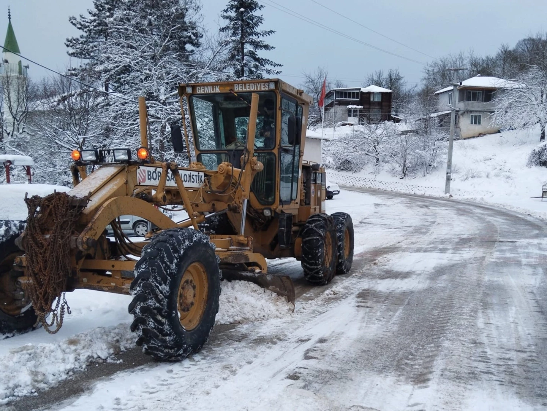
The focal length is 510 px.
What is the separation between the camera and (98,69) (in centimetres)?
1860

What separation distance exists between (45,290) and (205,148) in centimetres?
377

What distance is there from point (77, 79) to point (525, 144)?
36676 mm

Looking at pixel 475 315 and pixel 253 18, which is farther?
pixel 253 18

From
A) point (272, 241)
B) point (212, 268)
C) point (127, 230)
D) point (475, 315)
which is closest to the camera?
point (212, 268)

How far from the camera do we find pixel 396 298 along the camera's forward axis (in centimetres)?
696

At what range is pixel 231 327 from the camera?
5403mm

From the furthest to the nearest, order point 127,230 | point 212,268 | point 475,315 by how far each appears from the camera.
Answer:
point 127,230
point 475,315
point 212,268

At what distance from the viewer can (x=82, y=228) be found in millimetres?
4266

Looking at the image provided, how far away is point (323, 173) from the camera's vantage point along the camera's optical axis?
30.9ft

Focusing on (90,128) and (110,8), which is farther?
(110,8)

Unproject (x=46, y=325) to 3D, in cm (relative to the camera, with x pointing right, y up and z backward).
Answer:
(-187, -99, -420)

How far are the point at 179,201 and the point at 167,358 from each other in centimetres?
172

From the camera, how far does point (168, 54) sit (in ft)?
62.7

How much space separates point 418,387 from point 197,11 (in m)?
19.2

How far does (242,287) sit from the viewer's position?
6.05 meters

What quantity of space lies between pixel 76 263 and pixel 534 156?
39.8 m

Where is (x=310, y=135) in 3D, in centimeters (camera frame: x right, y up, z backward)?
(282, 535, -3918)

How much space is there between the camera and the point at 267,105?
274 inches

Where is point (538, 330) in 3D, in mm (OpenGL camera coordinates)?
(2816, -1327, -5502)

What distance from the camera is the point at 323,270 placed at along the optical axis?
758cm

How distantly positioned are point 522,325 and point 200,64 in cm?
1625

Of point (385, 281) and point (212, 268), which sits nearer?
point (212, 268)
